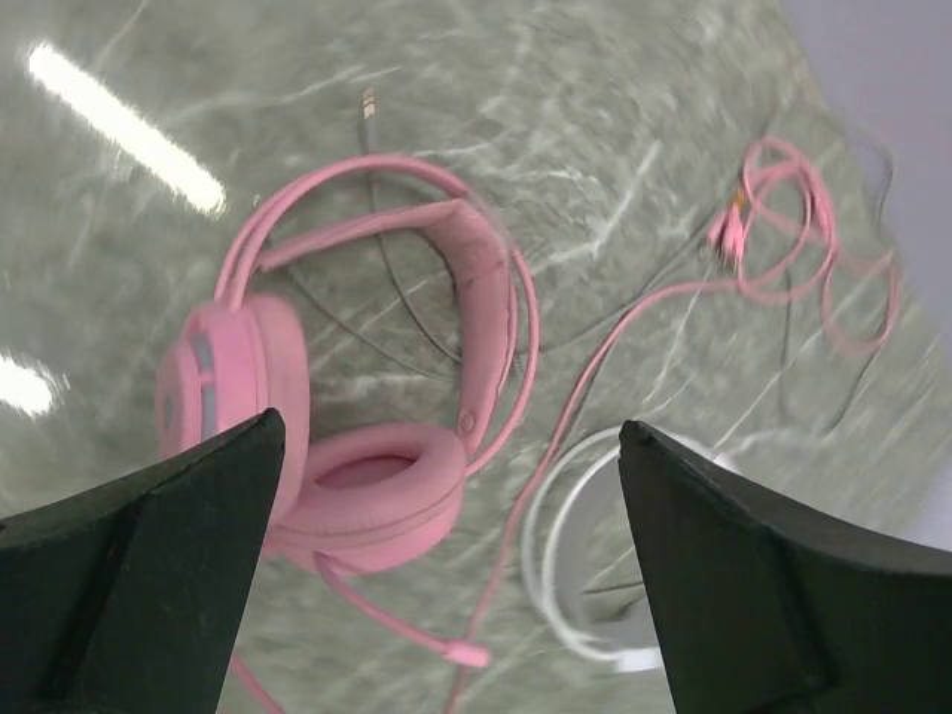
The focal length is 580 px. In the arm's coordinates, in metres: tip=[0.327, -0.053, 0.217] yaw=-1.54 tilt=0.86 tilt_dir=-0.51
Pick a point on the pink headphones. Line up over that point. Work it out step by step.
Pink headphones: at (368, 497)
Spot straight below the gripper: (315, 357)
Offset right in the picture: about 0.020 m
Offset up in the picture: about -0.066 m
Picture right, in the arm's axes = (cos(yaw), sin(yaw)) = (cos(-1.54), sin(-1.54)) = (0.031, -1.000)
Picture up, in the arm's axes = (-sin(yaw), cos(yaw)) = (1.000, 0.031)
Move = offset right * picture right + offset up * picture up = 0.020 * (0.031, -1.000) + (-0.066) * (1.000, 0.031) = (-0.065, -0.022) m
New position = tip + move = (0.327, -0.053) + (-0.065, -0.022) = (0.262, -0.075) m
Length of the move = sqrt((-0.065)^2 + (-0.022)^2) = 0.069 m
Lined up already (within 0.02 m)? 0.069 >= 0.02, so no
